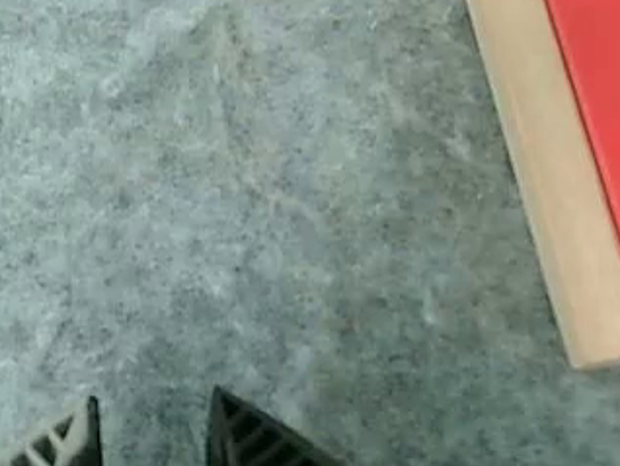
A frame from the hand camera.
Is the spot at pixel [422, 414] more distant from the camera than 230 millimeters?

No.

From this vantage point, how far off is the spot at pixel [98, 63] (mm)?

~151 millimeters.

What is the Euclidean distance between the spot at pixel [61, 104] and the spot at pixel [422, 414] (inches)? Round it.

~3 inches.

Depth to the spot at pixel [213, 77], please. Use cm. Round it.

~15 centimeters.

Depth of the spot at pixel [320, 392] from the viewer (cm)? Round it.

~14 centimeters.

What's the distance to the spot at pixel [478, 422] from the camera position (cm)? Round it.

~14 centimeters.

